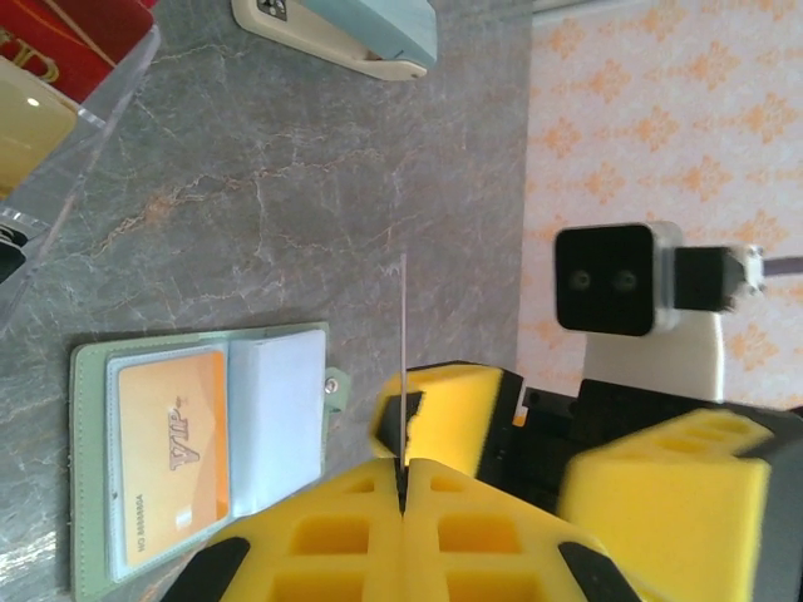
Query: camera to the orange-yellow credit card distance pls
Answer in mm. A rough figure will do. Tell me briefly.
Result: About 223 mm from the camera.
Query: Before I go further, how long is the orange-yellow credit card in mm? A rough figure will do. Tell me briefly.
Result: Probably 87 mm.
